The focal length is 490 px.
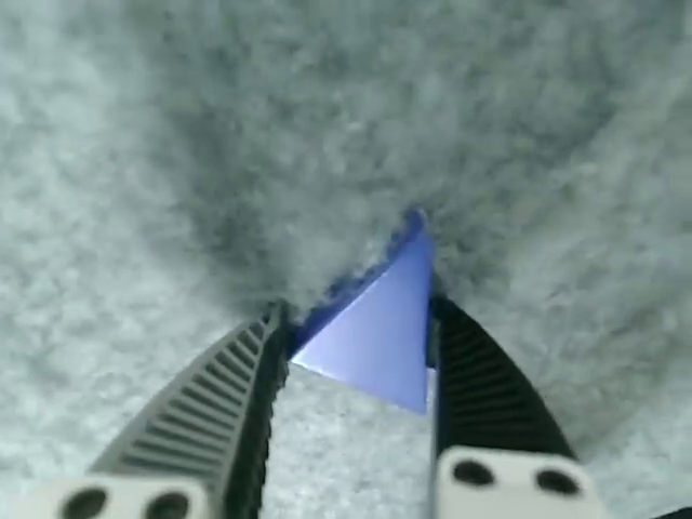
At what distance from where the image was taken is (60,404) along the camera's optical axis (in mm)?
128

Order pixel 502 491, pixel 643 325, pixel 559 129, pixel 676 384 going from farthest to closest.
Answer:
pixel 676 384
pixel 643 325
pixel 559 129
pixel 502 491

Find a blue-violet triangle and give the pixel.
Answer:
[378, 331]

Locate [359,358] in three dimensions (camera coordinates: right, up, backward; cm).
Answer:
(0.6, -2.6, -12.0)

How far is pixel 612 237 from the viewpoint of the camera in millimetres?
112

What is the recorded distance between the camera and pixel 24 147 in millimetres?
80

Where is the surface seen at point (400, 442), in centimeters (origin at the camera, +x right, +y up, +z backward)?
(2.1, -6.1, -15.8)

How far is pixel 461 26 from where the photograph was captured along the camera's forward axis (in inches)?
2.96

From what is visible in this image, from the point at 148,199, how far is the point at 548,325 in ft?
0.346

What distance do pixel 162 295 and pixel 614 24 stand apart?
9.8 centimetres

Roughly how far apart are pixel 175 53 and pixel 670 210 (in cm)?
10.5

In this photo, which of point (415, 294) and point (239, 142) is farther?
point (415, 294)

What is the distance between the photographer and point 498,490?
6.9 centimetres

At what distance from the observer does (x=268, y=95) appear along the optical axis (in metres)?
0.079

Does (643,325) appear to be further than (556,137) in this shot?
Yes

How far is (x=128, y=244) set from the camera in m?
0.096

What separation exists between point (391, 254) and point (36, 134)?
0.228 feet

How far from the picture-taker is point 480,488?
7.1 centimetres
